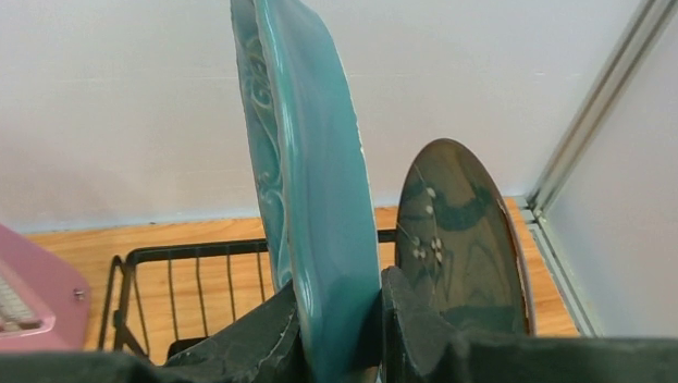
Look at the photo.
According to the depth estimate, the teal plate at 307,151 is 11.1 centimeters from the camera.
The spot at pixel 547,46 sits 56.6 centimeters from the camera.
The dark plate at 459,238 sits 27.9 centimeters from the camera.
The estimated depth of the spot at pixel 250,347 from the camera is 8.0 centimeters.
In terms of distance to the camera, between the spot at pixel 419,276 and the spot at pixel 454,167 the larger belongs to the spot at pixel 419,276.
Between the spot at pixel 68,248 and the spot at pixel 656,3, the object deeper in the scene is the spot at pixel 68,248.
